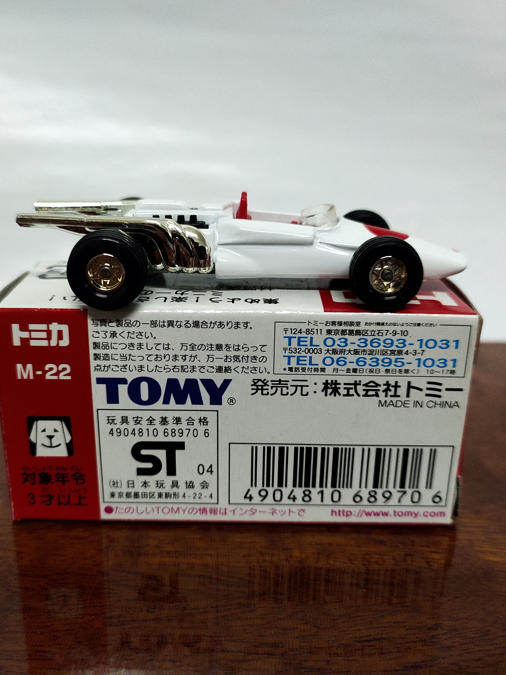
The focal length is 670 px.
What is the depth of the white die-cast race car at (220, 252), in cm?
12.1
